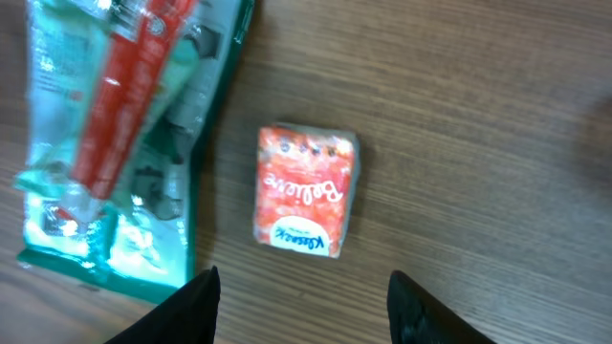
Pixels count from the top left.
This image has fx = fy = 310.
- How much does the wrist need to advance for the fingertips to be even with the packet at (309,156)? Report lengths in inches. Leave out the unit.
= 3.3
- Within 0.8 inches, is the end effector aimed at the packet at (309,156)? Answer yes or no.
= Yes
